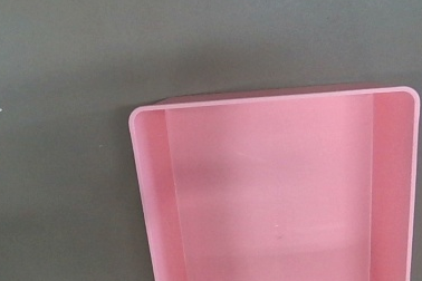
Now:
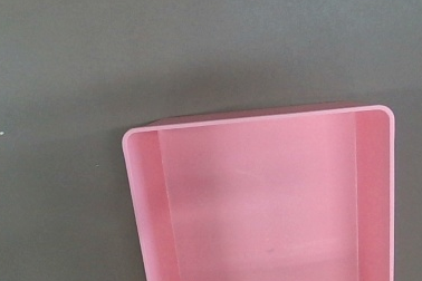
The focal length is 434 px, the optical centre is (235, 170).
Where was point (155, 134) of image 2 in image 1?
[162, 113]
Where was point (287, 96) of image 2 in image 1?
[302, 76]
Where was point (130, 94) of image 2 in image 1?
[136, 70]
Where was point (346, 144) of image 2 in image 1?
[363, 128]
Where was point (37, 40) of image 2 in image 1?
[37, 11]
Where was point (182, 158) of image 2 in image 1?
[190, 140]
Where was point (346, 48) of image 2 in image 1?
[367, 25]
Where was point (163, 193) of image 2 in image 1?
[169, 176]
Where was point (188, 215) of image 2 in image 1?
[194, 199]
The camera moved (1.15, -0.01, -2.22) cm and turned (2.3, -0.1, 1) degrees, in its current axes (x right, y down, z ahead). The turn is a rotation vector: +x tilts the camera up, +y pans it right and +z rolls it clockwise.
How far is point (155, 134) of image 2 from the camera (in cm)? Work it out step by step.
Same point in image 1: (162, 113)
Lens distortion: small
With the camera's turn undone = (162, 113) rotated by (-2.3, 0.1, -1) degrees = (162, 132)
Disparity in x = 162 - 155 = 7 px, too small to triangulate
Estimated depth: about 47.5 cm
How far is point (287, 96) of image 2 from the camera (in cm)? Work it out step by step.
Same point in image 1: (302, 76)
Lens distortion: small
With the camera's turn undone = (302, 76) rotated by (-2.3, 0.1, -1) degrees = (301, 93)
Disparity in x = 301 - 287 = 14 px
Pixels from centre = 301 - 235 = 66 px
Depth = (focal length * move right - pixels from centre * move ahead) / disparity = (434 * 1.15 - 66 * (-2.22)) / 14 = (499.1 - (-146.52)) / 14 = 645.62 / 14 = 46.1 cm
